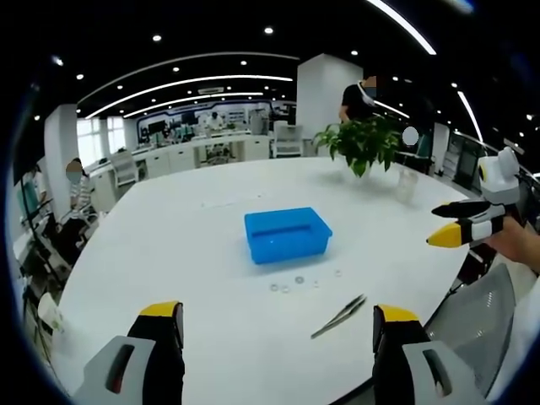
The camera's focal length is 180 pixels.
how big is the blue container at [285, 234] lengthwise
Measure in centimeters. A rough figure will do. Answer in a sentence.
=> The actual length of the blue container at [285, 234] is close to 19 cm.
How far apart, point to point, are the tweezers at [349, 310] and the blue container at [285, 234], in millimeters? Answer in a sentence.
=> The blue container at [285, 234] lies at a distance from the tweezers at [349, 310] of about 233 mm.
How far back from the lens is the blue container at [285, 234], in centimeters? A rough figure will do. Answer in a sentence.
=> The camera is separated from the blue container at [285, 234] by 43 cm.
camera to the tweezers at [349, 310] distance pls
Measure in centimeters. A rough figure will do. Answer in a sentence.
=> From where the picture was taken, the tweezers at [349, 310] is about 25 cm away.
